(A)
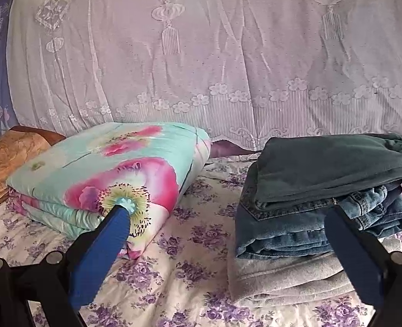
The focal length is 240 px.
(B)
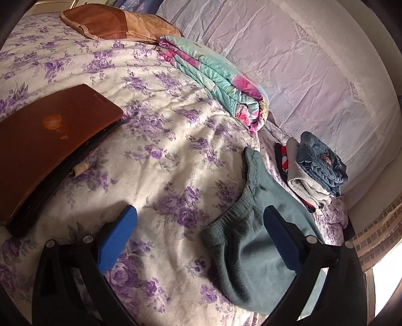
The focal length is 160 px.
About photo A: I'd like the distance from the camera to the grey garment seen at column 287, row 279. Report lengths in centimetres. about 24.5cm
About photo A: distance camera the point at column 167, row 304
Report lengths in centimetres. about 30.0cm
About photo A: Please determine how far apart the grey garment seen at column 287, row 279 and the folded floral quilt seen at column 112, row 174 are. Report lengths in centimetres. about 34.9cm
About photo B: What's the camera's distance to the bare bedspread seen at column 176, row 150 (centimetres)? about 17.6cm
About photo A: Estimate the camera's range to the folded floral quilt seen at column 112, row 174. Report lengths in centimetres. about 43.6cm
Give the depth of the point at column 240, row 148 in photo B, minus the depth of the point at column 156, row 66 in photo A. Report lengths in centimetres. -35.6cm
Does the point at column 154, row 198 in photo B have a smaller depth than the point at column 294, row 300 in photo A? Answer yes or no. yes
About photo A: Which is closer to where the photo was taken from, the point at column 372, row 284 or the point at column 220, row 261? the point at column 372, row 284
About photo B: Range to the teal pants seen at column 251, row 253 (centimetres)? about 13.0cm
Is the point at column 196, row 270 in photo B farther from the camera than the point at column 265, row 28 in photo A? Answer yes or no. no
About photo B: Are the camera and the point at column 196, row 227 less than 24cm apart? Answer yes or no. yes
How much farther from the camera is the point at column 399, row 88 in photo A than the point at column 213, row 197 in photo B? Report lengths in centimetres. 26.9cm
